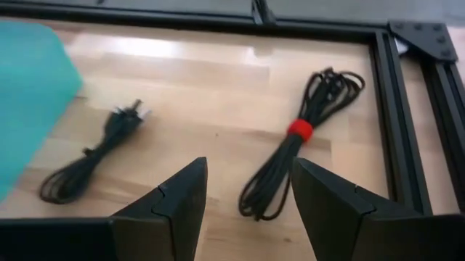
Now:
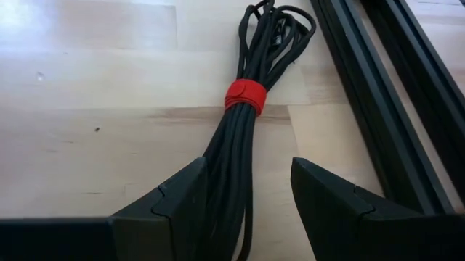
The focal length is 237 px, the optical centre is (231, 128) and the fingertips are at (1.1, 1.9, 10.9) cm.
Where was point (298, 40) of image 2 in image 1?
[350, 95]
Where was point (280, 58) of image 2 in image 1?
[331, 107]
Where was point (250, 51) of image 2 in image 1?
[310, 101]
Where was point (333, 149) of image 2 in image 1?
[360, 176]
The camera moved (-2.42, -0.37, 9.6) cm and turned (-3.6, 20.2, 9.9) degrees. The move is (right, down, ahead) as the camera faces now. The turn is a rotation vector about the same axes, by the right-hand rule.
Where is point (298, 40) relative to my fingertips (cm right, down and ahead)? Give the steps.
In image 1: (350, 95)
Lens distortion: small
Without the rotation = (350, 95) rotated by (3.6, -20.2, -9.9) degrees = (251, 72)
Shift in x = 251 - 298 = -47 px
Pixels from centre = 251 - 231 = 20 px
Depth = (focal length × move right - pixels from centre × move ahead) / shift = (237 × (-2.42) - 20 × 9.6) / (-47) = (-573.54 - 192) / (-47) = -765.54 / (-47) = 16.3 cm
Right of the camera = (x - centre x) × depth / focal length = (298 - 231) × 16.3 / 237 = 4.6 cm
Down from the camera = (y - centre y) × depth / focal length = (40 - 128) × 16.3 / 237 = -6.1 cm
Offset = (right, down, depth) - fingertips = (4.6, -6.1, 16.3) - (1.1, 1.9, 10.9) = (3.5, -8.0, 5.4) cm
Would the fingertips close on that exact spot? no
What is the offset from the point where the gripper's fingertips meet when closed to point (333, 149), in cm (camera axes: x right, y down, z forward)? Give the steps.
In image 1: (360, 176)
Lens distortion: small
Without the rotation = (360, 176) rotated by (3.6, -20.2, -9.9) degrees = (270, 143)
Shift in x = 270 - 333 = -63 px
Pixels from centre = 270 - 231 = 39 px
Depth = (focal length × move right - pixels from centre × move ahead) / shift = (237 × (-2.42) - 39 × 9.6) / (-63) = (-573.54 - 374.4) / (-63) = -947.94 / (-63) = 15.0 cm
Right of the camera = (x - centre x) × depth / focal length = (333 - 231) × 15.0 / 237 = 6.5 cm
Down from the camera = (y - centre y) × depth / focal length = (149 - 128) × 15.0 / 237 = 1.3 cm
Offset = (right, down, depth) - fingertips = (6.5, 1.3, 15.0) - (1.1, 1.9, 10.9) = (5.4, -0.6, 4.1) cm
Would the fingertips close on that exact spot? no
